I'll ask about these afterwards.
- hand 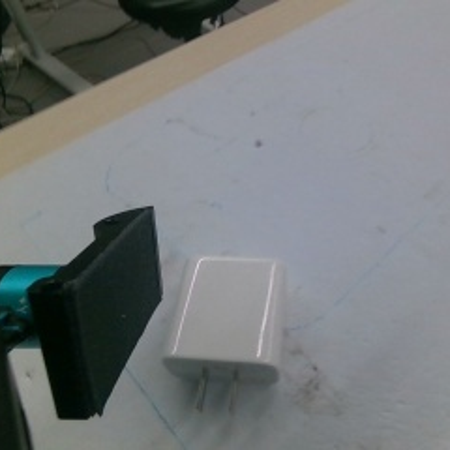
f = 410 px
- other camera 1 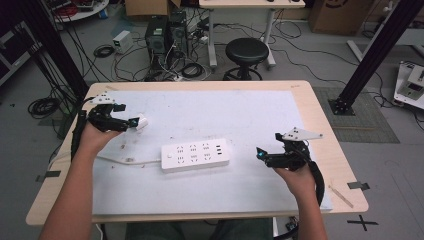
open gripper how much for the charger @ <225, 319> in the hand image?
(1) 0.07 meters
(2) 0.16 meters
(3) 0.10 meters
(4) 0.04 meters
(4)
